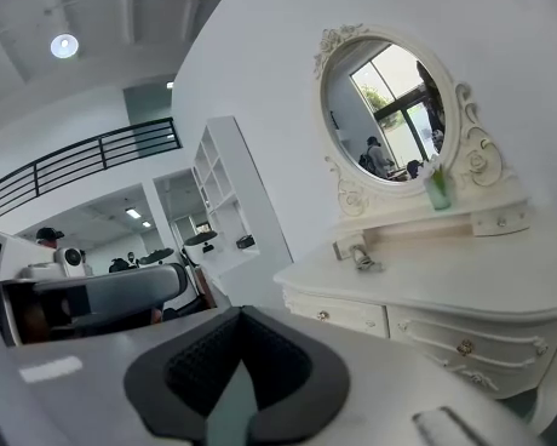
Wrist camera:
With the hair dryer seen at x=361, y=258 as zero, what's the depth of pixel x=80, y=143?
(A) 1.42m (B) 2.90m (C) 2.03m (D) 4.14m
A
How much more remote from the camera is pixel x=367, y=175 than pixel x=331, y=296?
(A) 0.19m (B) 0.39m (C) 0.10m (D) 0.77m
A
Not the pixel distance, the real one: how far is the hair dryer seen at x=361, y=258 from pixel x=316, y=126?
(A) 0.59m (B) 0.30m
A
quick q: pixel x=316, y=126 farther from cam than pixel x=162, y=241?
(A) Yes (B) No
B
